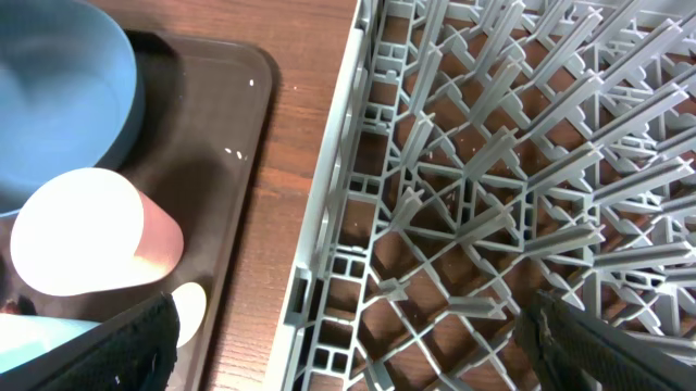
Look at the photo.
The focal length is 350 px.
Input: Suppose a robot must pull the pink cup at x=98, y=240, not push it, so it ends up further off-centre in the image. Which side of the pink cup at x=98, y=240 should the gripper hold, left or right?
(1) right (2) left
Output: (2)
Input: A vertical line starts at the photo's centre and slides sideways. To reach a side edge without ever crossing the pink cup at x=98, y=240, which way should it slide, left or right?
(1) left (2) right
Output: (2)
